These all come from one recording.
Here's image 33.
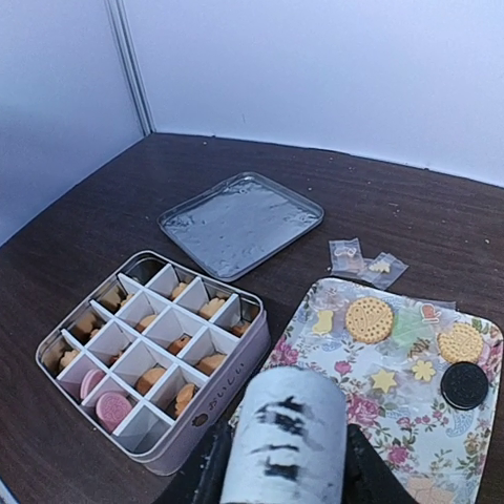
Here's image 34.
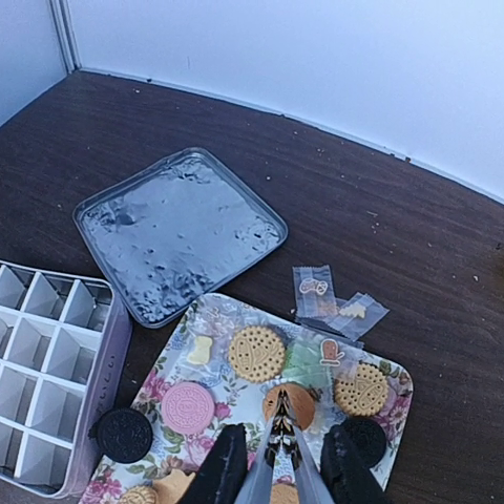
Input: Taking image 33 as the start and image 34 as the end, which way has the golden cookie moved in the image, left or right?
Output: left
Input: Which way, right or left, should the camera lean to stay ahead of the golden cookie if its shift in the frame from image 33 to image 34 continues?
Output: left
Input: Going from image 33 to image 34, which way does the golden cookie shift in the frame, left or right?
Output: left
